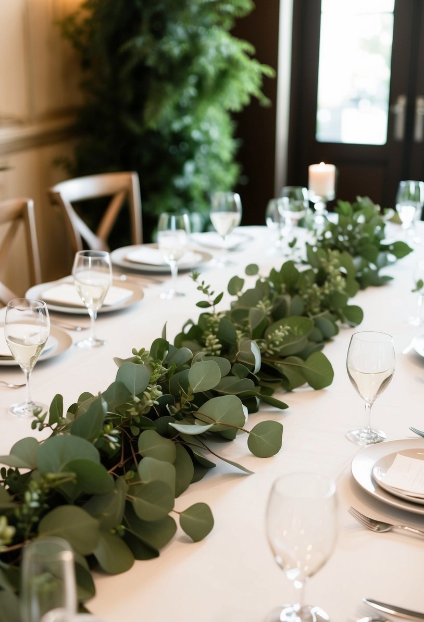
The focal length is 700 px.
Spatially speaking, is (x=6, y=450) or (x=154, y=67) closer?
(x=6, y=450)

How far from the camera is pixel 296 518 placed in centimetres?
61

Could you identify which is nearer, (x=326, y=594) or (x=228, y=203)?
(x=326, y=594)

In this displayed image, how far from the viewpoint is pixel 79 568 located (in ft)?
2.32

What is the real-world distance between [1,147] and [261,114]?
68.3 inches

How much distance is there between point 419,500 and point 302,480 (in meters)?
0.28

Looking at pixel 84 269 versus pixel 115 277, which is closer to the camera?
pixel 84 269

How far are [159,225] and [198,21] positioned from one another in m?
2.18

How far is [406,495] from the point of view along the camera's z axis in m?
0.86

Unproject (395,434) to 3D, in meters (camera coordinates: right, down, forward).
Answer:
(0.29, 0.19, 1.10)

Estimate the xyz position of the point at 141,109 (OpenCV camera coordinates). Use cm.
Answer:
(-38, -108, 374)

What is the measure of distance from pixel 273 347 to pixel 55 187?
1568 millimetres

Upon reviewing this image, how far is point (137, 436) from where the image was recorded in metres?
0.93

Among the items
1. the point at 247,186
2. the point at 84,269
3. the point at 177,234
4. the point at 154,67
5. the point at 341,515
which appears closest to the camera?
the point at 341,515

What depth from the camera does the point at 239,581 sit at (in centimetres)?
75

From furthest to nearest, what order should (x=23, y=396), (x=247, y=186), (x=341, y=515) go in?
(x=247, y=186) > (x=23, y=396) > (x=341, y=515)

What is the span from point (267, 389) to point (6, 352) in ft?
1.64

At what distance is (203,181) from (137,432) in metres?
3.09

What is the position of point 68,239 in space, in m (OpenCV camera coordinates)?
(-0.54, -0.27, 2.66)

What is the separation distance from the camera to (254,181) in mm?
4619

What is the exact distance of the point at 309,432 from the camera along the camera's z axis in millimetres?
1091

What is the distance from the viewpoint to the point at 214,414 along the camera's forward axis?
3.21 ft

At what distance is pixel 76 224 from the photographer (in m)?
2.58
